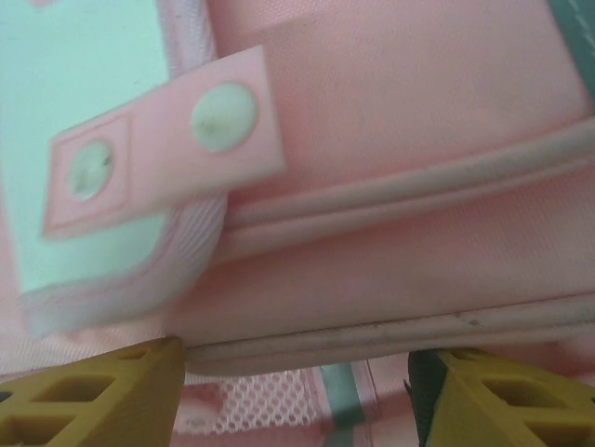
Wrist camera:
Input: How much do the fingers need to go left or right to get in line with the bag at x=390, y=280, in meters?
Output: 0.019 meters to the right
